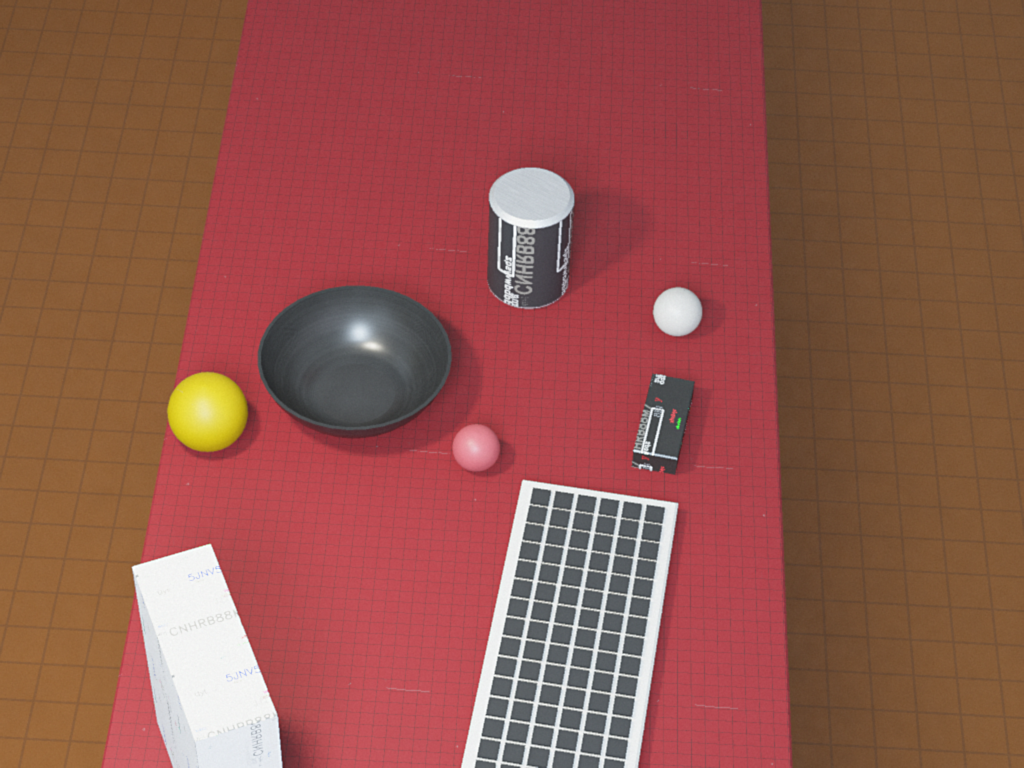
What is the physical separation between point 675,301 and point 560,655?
0.37m

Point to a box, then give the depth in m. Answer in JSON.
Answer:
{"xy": [663, 424], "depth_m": 1.927}

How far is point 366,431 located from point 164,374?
3.192ft

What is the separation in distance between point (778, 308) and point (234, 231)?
1.01 metres

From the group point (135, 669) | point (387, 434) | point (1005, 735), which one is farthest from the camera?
point (1005, 735)

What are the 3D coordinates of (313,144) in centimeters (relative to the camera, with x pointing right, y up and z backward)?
(-18.9, 22.9, -217.5)

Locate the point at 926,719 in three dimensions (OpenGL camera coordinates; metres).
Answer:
(0.455, -0.368, -2.503)

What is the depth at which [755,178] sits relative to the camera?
216.2 centimetres

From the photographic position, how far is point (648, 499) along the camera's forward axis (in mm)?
1884

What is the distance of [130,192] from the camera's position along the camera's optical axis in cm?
301.0

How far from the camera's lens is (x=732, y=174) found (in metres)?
2.16

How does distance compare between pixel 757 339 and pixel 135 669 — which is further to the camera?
pixel 757 339

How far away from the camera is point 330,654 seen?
1.79 metres

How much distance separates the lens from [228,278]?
80.94 inches

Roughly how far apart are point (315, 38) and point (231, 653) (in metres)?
0.90

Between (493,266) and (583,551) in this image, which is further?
(493,266)

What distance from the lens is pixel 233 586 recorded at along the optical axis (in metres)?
1.83

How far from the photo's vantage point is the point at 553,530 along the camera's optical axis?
6.091ft
